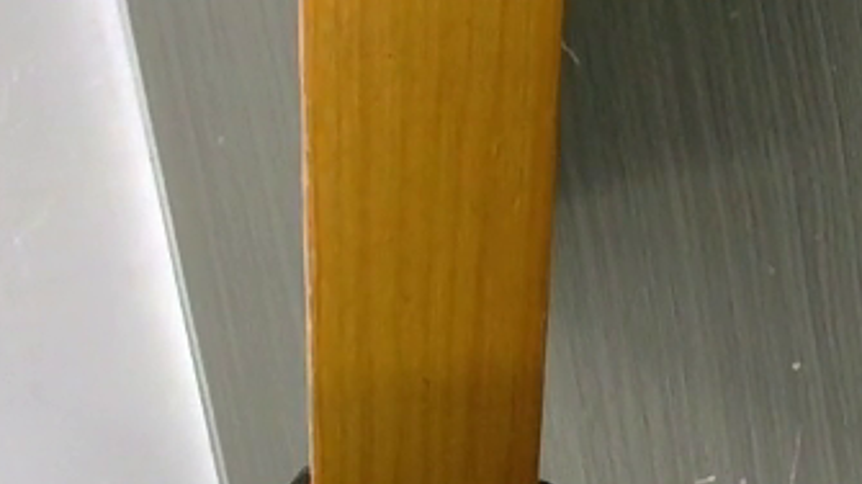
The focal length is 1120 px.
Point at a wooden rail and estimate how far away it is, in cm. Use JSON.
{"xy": [428, 199], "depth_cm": 9.4}
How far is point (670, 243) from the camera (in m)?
0.439
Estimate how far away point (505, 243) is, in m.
0.095
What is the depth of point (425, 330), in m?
0.097
